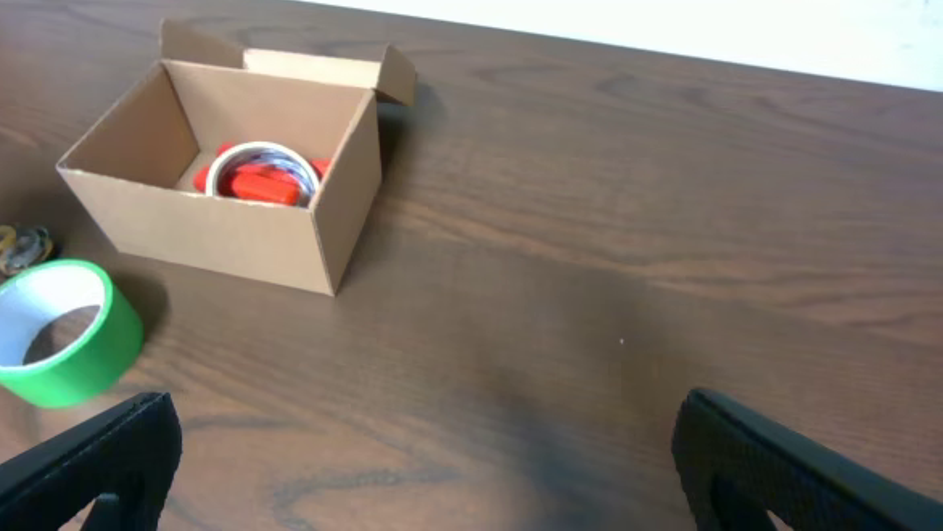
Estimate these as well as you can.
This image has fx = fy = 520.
(1) Would you say the gripper sits to the left of the box located at (222, 90)? Return JSON.
Solution: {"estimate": false}
(2) State whether the green tape roll appears to the left or right of the gripper in the photo. Return JSON.
Solution: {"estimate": "left"}
(3) Would the fingertips undershoot the green tape roll if the gripper advanced 55 cm? Return JSON.
Solution: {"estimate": false}
(4) Image-space vertical direction of the box located at (222, 90) relative to the green tape roll: up or down? Return JSON.
Solution: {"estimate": "up"}
